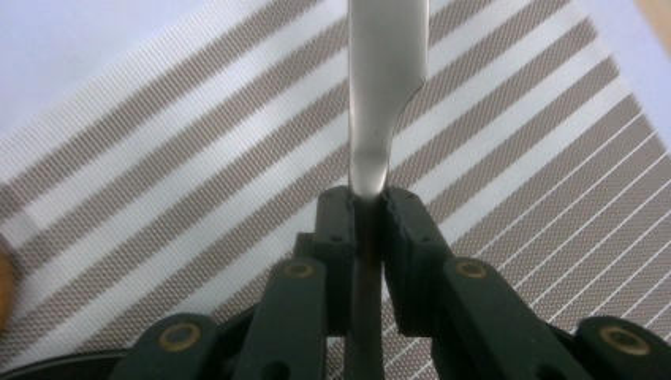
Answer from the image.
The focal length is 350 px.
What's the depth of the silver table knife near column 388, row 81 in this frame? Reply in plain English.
Estimated at 0.091 m.

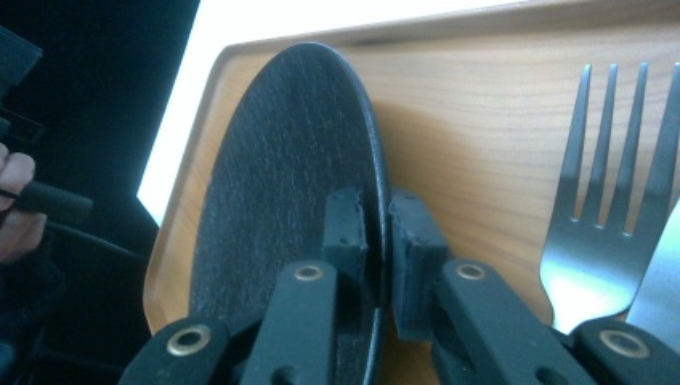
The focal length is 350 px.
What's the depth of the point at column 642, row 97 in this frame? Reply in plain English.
Estimated at 0.093 m.

